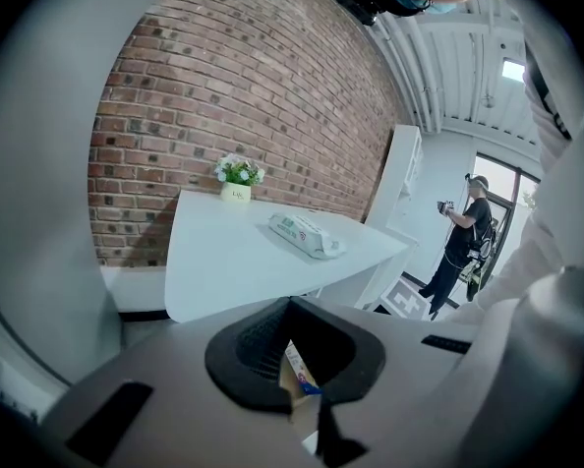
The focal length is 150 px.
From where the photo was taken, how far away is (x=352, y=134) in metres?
0.96

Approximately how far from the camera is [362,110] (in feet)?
3.00

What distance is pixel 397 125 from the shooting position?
3.977ft

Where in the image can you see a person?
[460, 244]

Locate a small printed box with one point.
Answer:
[298, 372]

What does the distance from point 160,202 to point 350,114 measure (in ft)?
4.21

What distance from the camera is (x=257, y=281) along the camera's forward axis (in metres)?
0.19

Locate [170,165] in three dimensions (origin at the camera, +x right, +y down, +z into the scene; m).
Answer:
(-0.469, -0.262, 0.439)

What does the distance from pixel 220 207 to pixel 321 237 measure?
0.34 m

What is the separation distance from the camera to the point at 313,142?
795 mm

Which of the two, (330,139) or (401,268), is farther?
(401,268)

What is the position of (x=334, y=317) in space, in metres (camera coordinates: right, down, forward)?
(0.025, 0.049, 0.080)

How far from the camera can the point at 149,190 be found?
425 millimetres

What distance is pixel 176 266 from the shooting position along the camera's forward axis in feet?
0.52

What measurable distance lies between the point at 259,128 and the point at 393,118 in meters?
1.73

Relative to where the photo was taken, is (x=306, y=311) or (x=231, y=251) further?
(x=231, y=251)

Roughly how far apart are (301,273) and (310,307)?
149 millimetres

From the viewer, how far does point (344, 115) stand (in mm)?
838

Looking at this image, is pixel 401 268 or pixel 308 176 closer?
pixel 308 176
